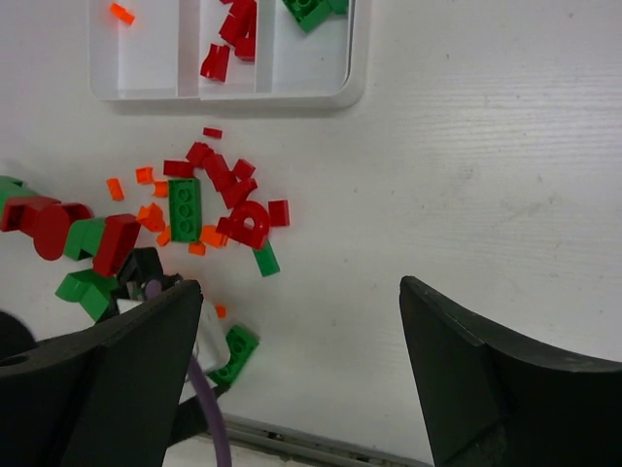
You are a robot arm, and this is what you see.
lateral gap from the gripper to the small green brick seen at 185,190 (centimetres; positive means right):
-12
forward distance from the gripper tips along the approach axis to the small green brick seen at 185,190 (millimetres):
201
